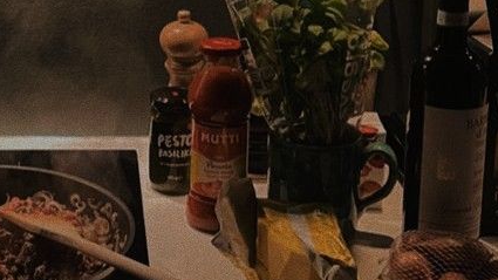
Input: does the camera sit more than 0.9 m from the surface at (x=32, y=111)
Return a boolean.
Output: True
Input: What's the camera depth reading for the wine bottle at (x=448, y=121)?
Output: About 1.74 m from the camera.
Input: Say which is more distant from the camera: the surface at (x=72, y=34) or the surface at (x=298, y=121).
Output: The surface at (x=72, y=34) is further.
